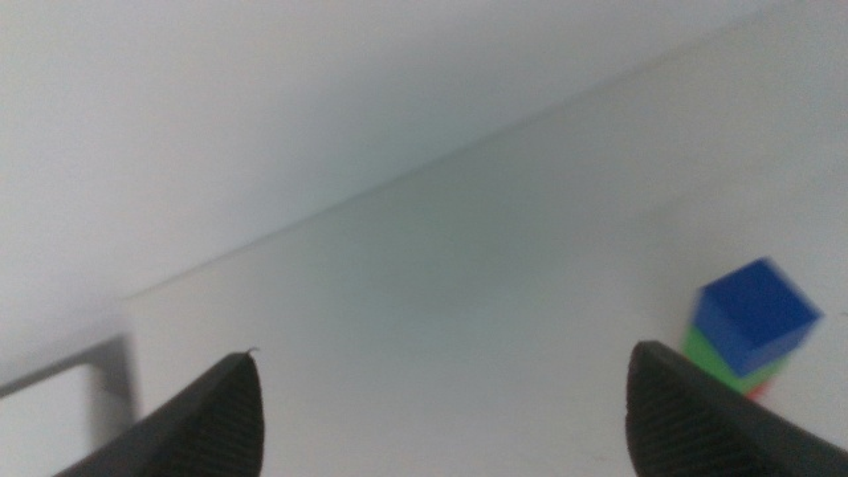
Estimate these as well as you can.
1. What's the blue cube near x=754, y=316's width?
60 millimetres
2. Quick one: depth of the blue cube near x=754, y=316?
364 millimetres
